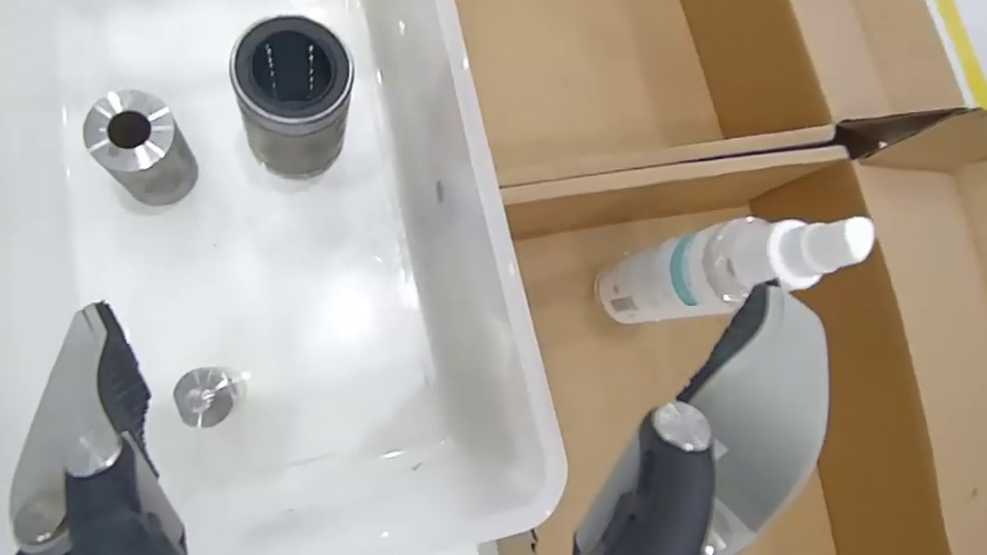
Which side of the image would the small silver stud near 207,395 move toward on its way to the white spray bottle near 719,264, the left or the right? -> Right
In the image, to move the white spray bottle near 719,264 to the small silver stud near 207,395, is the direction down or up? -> Down
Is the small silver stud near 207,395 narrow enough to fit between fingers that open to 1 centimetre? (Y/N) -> N
